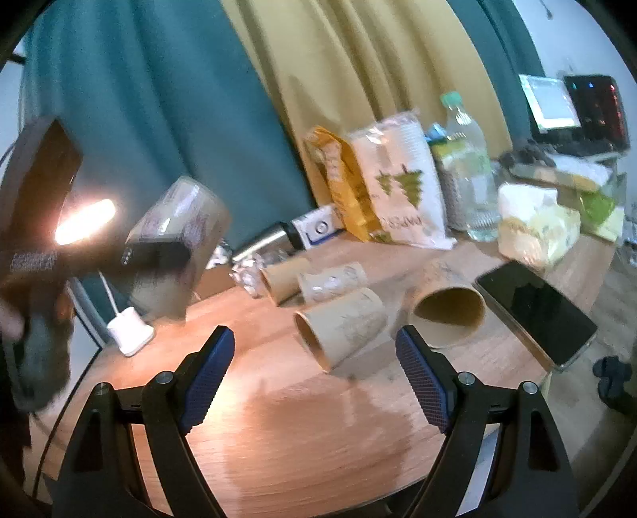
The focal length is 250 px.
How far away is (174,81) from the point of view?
16.35 inches

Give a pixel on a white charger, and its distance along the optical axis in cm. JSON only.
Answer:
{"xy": [129, 330], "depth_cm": 43.5}

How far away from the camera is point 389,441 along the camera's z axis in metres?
0.149

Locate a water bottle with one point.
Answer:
[466, 167]

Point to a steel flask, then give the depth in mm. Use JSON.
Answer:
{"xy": [262, 239], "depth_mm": 579}

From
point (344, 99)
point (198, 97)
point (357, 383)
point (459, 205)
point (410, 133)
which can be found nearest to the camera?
point (357, 383)

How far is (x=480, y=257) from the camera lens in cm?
30.3

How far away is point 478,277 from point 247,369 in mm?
317

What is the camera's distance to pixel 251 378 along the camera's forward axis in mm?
273

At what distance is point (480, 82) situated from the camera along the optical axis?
501mm

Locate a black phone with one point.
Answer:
[538, 310]

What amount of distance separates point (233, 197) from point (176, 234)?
1.567 feet

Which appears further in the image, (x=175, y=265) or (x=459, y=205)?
(x=459, y=205)

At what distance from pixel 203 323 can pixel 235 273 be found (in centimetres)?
13.7

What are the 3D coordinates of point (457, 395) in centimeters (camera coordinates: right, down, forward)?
(4.8, 4.5, 6.4)

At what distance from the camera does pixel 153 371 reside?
0.339 m

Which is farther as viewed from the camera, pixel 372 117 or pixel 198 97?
pixel 372 117

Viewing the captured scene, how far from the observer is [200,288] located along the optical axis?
552 millimetres

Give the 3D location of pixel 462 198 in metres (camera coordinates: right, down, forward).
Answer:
(0.242, -0.104, 0.344)

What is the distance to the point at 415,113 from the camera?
31.1 centimetres

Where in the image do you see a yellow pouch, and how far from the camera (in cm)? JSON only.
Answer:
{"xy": [339, 179], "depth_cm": 49.4}

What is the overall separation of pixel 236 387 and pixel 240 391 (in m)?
0.010
